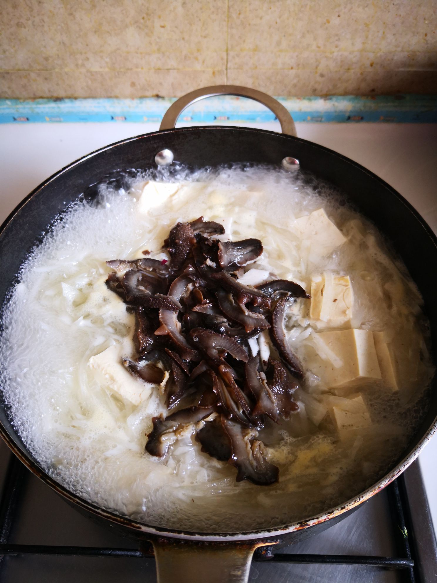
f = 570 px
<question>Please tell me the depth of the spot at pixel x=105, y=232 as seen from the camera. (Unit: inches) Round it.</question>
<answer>19 in.</answer>
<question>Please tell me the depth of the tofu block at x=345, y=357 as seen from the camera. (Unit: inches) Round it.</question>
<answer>16 in.</answer>
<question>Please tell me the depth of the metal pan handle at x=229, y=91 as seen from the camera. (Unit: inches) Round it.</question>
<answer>18 in.</answer>
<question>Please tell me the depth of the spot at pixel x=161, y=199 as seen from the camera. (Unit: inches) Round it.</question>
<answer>19 in.</answer>
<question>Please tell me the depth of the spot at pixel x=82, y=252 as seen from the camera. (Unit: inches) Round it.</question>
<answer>18 in.</answer>
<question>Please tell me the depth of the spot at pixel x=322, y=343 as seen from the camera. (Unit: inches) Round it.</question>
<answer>16 in.</answer>
